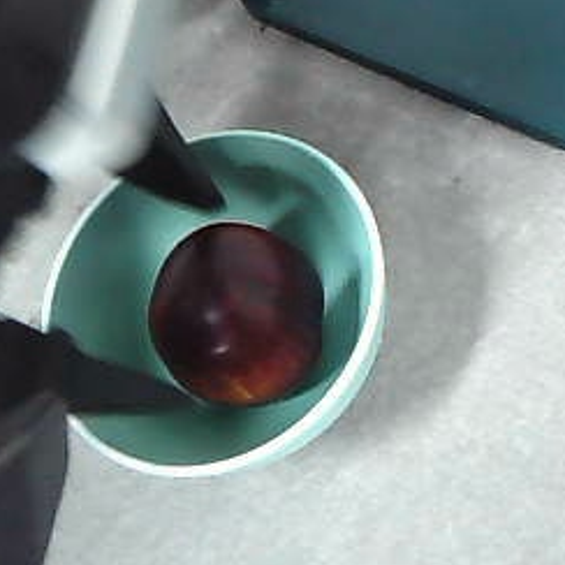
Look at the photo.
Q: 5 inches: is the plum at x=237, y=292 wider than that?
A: No
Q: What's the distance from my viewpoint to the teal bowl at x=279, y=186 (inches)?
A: Roughly 15.1 inches
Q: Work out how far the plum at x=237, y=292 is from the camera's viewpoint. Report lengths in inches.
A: Roughly 13.5 inches
